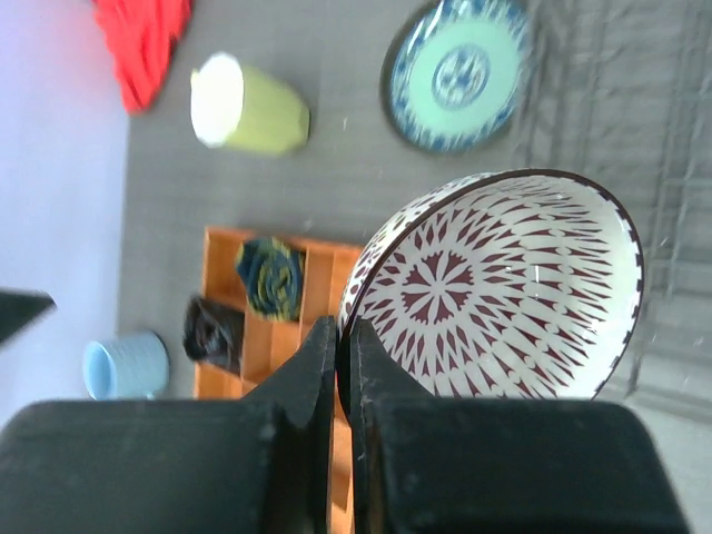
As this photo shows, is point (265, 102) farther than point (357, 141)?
No

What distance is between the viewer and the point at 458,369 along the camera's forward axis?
0.19 metres

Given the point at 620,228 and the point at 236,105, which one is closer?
the point at 620,228

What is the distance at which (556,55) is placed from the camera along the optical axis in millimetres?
354

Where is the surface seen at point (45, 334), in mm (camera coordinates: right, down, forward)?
(-527, 108, 747)

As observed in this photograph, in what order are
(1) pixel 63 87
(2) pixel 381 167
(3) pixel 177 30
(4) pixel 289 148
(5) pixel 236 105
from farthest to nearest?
1. (1) pixel 63 87
2. (3) pixel 177 30
3. (4) pixel 289 148
4. (2) pixel 381 167
5. (5) pixel 236 105

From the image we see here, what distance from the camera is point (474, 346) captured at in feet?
0.62

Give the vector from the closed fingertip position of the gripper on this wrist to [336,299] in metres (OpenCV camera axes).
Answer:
(-0.013, 0.013, 0.337)

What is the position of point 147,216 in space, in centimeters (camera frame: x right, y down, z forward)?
(-33.6, -9.2, 72.2)

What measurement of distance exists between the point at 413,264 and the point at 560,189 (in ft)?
0.19

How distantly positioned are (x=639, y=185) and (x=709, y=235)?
57 mm

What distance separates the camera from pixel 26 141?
2.213 feet

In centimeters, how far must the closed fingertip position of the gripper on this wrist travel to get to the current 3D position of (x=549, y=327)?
9.4

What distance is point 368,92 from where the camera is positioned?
0.46 meters

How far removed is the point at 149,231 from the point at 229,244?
9.10 inches

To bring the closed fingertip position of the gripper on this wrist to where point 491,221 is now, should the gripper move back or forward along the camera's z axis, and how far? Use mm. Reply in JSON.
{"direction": "forward", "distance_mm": 20}

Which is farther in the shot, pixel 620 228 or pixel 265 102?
pixel 265 102

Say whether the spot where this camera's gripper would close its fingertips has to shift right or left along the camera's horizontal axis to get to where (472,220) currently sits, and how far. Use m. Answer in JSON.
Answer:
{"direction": "right", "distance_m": 0.049}

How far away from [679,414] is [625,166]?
0.19m

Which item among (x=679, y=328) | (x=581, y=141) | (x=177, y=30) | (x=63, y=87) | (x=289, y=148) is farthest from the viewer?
(x=63, y=87)

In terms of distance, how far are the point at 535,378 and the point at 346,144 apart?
0.36 m

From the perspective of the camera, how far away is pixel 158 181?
699mm

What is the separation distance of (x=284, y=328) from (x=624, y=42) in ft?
1.41

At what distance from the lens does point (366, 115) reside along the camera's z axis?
0.47m

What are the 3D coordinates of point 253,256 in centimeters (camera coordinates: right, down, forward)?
(-10.7, -1.7, 48.5)

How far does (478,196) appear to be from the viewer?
0.16 meters

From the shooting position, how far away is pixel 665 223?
31.5 cm
